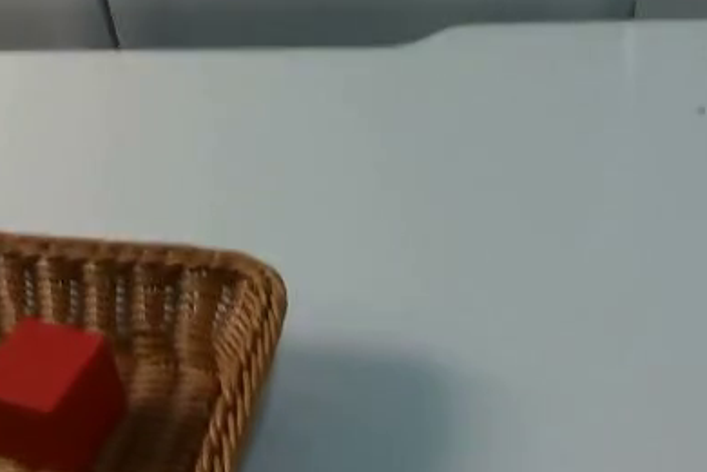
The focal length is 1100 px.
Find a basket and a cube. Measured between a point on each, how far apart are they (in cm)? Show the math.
Basket: at (251, 340), depth ≈ 50.1 cm
Cube: at (46, 391), depth ≈ 50.4 cm
Gap in the image plane ≈ 9.6 cm
Depth gap = 50.4 - 50.1 = 0.3 cm
Straight-line distance = √(gap in the image plane² + depth gap²) = √(9.6² + 0.3²) = 9.6 cm
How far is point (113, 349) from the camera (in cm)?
57.9
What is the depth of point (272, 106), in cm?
74.0
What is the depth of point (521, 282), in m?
0.602
